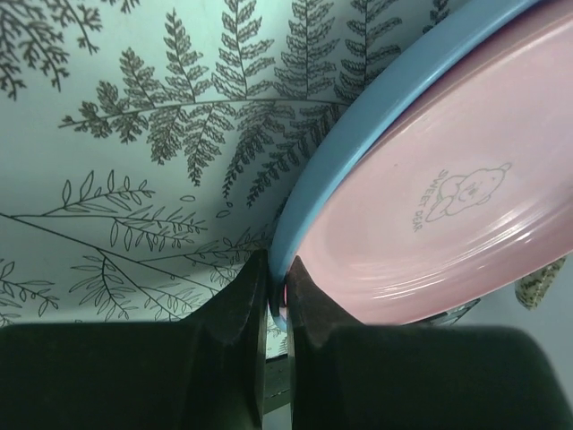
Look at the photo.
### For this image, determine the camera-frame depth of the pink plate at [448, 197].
The depth is 169 millimeters.

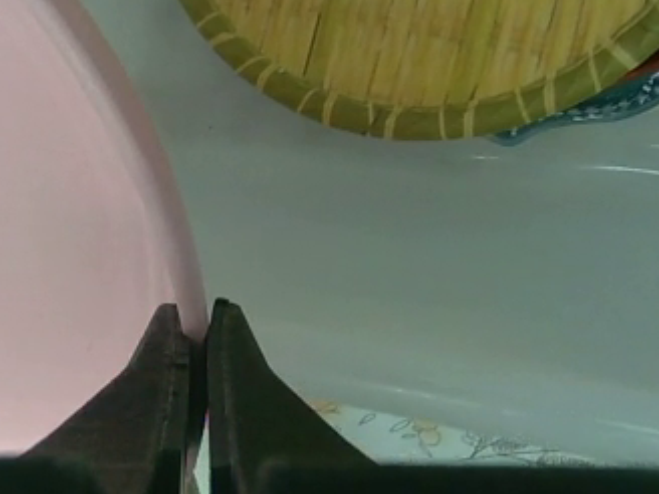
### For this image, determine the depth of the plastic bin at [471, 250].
The depth is 303 millimeters.

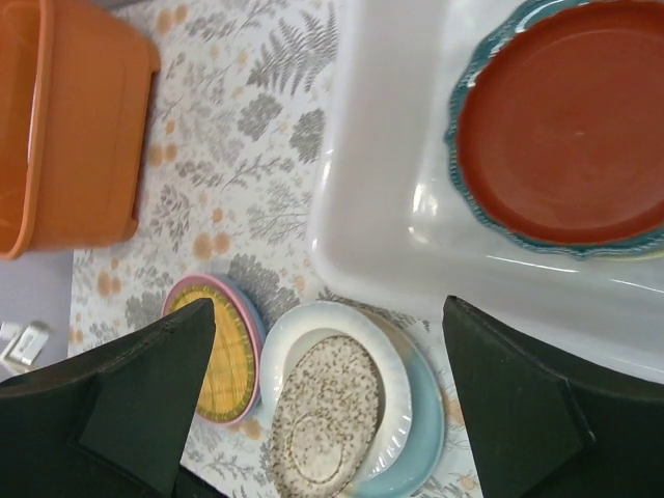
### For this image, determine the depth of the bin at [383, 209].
The depth is 368 millimeters.

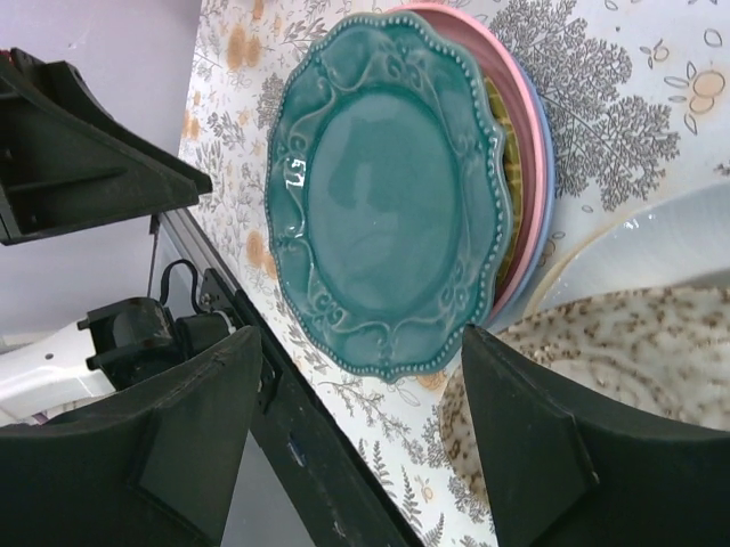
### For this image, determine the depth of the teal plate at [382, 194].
The depth is 260 millimeters.

